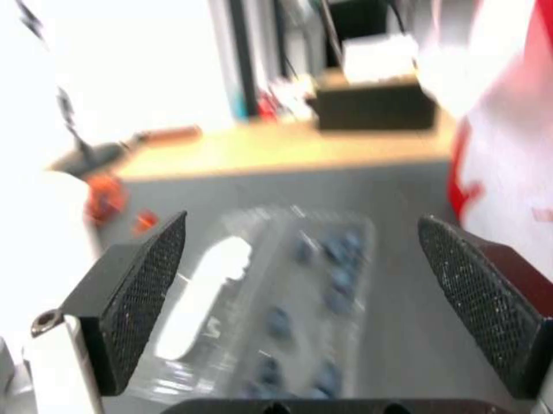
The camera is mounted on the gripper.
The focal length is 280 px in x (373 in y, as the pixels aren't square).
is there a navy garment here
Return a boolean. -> False
How far back from the lens is point (x=461, y=293)? -> 9.4 cm.
Depth of the takeout container seen at (x=322, y=299) from the viewer? -> 28.8 cm.
